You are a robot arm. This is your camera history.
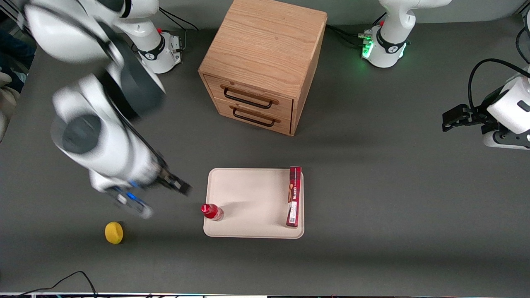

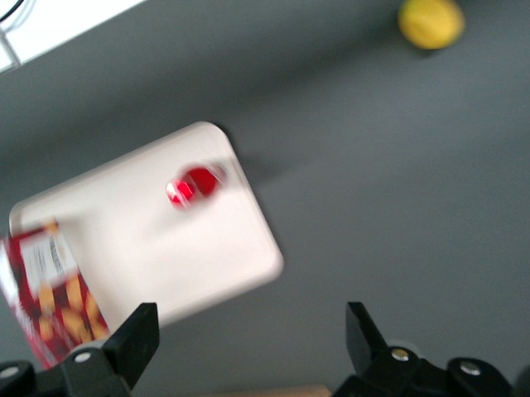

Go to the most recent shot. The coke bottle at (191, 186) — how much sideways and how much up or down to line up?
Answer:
Left by 8.5 centimetres and up by 3.8 centimetres.
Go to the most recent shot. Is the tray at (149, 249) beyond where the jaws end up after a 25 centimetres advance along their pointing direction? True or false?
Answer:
True.
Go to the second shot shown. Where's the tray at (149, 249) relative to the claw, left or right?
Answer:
Left.
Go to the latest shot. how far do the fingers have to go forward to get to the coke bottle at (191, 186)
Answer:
24.1 centimetres.
